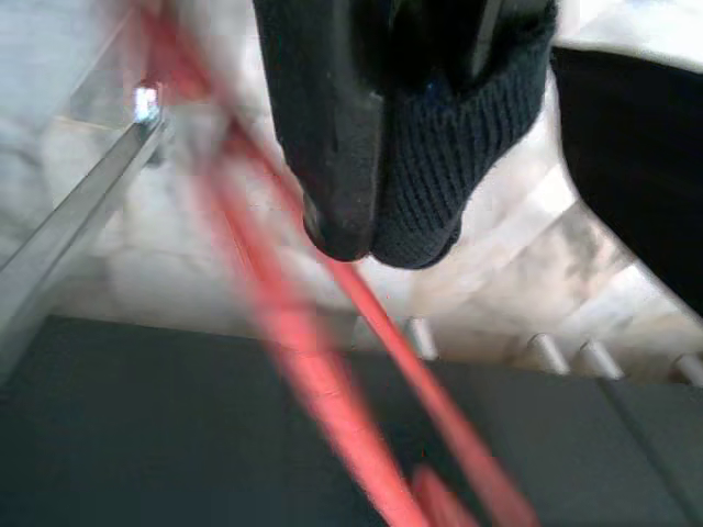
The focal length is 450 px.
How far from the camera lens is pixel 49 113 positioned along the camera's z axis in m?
0.744

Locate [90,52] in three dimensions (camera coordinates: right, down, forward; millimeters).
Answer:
(-401, -317, 689)

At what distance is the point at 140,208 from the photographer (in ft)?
2.912

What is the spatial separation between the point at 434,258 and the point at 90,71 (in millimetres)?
813

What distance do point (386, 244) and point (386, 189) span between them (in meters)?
0.013

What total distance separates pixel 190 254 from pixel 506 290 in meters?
0.673

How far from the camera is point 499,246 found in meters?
0.897

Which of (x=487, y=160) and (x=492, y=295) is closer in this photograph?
(x=487, y=160)

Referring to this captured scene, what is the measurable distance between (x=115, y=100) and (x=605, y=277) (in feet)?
3.289

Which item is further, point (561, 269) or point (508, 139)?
point (561, 269)

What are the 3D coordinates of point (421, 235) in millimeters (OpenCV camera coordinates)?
(11, -3, 69)

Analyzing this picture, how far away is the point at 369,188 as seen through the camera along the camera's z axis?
0.208ft

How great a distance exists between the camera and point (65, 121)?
0.754m

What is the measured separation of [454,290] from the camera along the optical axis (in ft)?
3.052

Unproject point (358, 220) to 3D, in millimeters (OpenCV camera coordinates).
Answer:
(1, -6, 69)

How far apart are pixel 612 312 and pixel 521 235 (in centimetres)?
27.5

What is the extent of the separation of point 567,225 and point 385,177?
36.48 inches

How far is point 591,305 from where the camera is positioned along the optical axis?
3.078ft

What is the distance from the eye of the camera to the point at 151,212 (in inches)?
35.25

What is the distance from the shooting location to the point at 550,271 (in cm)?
92.6
